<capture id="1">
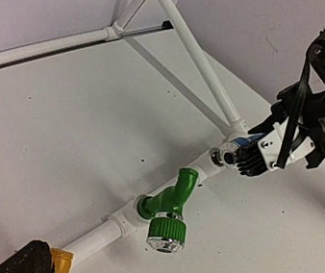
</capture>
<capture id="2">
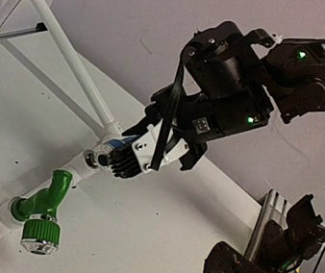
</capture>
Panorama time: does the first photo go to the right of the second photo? No.
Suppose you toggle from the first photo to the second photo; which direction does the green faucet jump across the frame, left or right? Left.
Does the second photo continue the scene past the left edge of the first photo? No.
